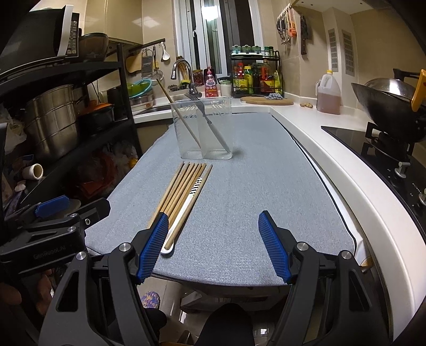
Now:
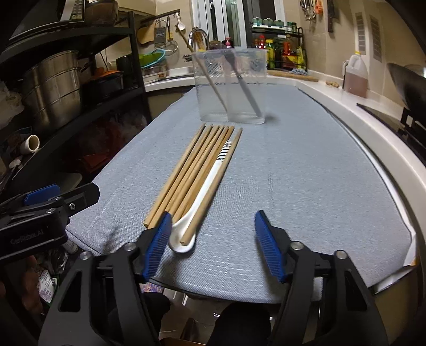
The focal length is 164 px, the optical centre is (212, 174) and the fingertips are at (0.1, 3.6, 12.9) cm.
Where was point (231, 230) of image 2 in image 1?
[196, 241]
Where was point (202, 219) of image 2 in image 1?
[178, 234]
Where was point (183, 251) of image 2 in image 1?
[166, 252]
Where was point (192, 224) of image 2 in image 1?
[171, 237]
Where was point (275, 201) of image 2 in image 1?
[228, 221]
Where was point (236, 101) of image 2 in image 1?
[209, 140]
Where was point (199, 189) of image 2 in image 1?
[177, 214]
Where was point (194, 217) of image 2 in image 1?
[173, 232]
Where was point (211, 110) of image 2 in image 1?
[189, 148]
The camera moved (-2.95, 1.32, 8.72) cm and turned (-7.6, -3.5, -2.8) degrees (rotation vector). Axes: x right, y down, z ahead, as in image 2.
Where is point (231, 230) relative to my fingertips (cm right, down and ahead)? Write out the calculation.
Same point in image 1: (196, 241)
Lens distortion: too large to triangulate
Estimated depth ≈ 13.8 cm
Right of the camera ≈ 1.6 cm
Down from the camera ≈ 5.0 cm
From the fingertips = (right, down, depth) − fingertips = (1.6, 5.0, 13.8) − (0.1, 3.6, 12.9) = (1.5, 1.4, 0.9) cm
Would closing now pinch that exact spot? maybe
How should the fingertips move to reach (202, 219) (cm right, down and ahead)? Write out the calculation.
Same point in image 1: (178, 234)
Lens distortion: too large to triangulate
Estimated depth ≈ 15.0 cm
Right of the camera = (x − centre x) × depth / focal length = (202 − 212) × 15.0 / 164 = -0.9 cm
Down from the camera = (y − centre y) × depth / focal length = (219 − 174) × 15.0 / 164 = 4.1 cm
From the fingertips = (right, down, depth) − fingertips = (-0.9, 4.1, 15.0) − (0.1, 3.6, 12.9) = (-1.0, 0.5, 2.1) cm
Would closing now pinch that exact spot? no
